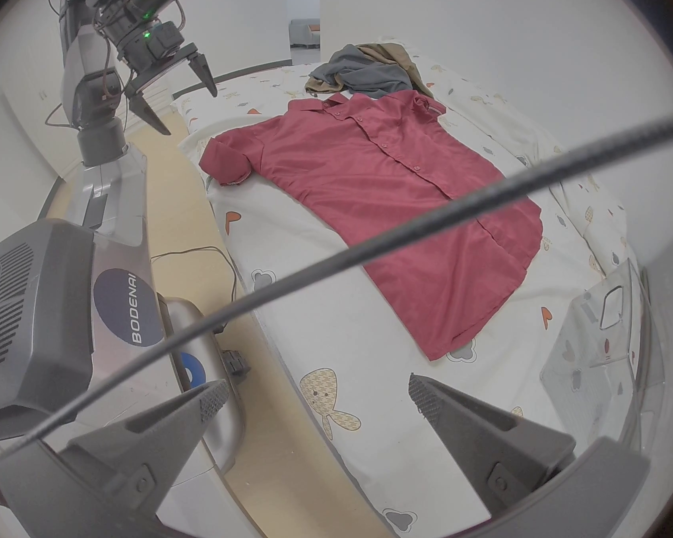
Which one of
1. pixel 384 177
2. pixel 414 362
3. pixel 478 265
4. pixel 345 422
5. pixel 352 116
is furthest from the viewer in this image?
pixel 352 116

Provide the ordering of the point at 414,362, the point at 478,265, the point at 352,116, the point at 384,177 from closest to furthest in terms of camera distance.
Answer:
the point at 414,362, the point at 478,265, the point at 384,177, the point at 352,116

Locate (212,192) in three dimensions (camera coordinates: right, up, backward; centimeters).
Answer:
(-22.9, 14.8, -33.7)

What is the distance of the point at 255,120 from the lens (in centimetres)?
45.5

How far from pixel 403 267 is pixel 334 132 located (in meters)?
0.33

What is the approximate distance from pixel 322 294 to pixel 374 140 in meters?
0.37

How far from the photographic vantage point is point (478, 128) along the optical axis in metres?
0.57

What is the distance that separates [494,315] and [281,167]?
40.2cm

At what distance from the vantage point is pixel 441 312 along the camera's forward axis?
23.0 cm

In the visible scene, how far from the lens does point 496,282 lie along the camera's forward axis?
0.26 meters

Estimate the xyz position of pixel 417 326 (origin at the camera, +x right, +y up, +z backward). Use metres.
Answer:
(0.094, -0.065, -0.224)

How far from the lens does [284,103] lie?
0.53m

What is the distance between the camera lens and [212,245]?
2.315 feet

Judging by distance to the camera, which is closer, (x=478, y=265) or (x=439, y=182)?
(x=478, y=265)

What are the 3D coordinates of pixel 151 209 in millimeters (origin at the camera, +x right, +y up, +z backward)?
(-939, 321, -798)

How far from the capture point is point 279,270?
26.2 cm

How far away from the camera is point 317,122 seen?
41.8 cm

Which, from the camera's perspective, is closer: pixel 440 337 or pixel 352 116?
pixel 440 337

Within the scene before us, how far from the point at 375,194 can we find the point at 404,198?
0.05 m

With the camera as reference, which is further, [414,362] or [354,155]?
[354,155]

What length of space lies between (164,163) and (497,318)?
1.71 metres

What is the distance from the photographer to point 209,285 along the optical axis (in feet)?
2.06

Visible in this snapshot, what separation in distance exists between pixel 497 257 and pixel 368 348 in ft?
0.82
